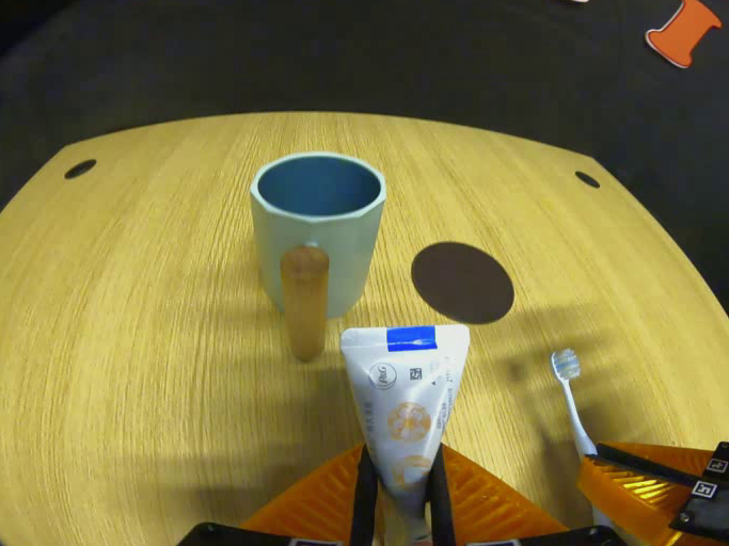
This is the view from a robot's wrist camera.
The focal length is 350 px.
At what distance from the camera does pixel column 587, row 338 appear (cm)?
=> 27.8
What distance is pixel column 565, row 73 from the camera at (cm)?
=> 45.3
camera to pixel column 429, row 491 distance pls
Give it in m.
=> 0.101
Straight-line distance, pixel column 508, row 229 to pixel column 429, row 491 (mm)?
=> 355
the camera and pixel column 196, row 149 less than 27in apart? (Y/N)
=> Y
